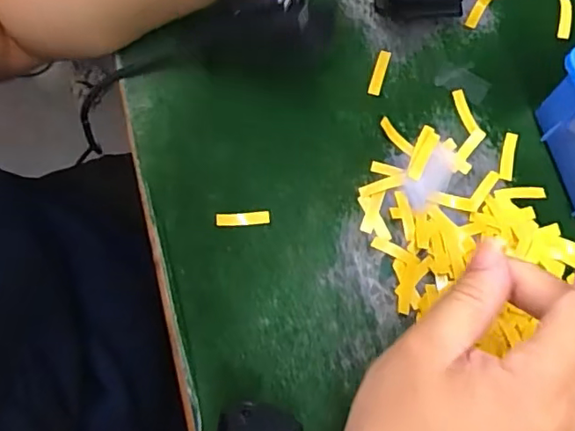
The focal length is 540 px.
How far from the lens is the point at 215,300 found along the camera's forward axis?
0.297 metres

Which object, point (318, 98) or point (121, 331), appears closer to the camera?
point (318, 98)

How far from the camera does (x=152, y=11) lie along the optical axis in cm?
28.9

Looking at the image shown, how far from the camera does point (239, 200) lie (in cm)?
31.1

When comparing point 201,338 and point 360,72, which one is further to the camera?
point 360,72

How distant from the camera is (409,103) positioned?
1.074 feet

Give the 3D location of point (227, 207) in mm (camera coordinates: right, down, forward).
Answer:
(-34, -5, 309)

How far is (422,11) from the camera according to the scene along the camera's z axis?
0.325 m

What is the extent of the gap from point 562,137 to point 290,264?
0.173 m

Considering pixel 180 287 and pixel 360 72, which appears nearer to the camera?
pixel 180 287

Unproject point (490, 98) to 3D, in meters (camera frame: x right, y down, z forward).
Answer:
(0.124, -0.072, 0.330)

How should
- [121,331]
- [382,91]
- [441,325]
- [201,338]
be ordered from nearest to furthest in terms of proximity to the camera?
[441,325]
[201,338]
[382,91]
[121,331]

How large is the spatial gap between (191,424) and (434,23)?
276mm

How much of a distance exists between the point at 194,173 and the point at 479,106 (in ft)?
0.576

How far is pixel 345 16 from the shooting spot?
342mm

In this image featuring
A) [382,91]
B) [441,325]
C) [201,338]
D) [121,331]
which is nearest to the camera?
[441,325]

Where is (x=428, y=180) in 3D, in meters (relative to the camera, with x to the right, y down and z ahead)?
(0.081, -0.020, 0.313)

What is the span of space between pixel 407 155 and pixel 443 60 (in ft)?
0.225

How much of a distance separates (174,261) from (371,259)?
0.361 ft

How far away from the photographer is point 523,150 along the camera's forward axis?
321 millimetres

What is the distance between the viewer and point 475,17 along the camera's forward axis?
0.339 meters

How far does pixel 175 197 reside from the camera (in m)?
0.311

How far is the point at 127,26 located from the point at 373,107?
149 mm
